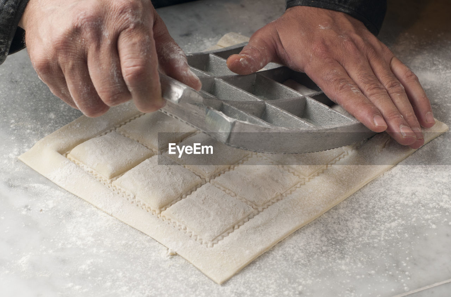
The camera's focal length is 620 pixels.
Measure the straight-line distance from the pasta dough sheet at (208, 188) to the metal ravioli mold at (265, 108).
0.093 meters

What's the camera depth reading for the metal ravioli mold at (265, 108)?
0.588 meters

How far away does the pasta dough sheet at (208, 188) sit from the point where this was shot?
0.574 meters

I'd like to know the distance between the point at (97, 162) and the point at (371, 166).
0.266 meters

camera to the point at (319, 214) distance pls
0.561 meters

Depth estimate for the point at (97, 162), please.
0.597 meters

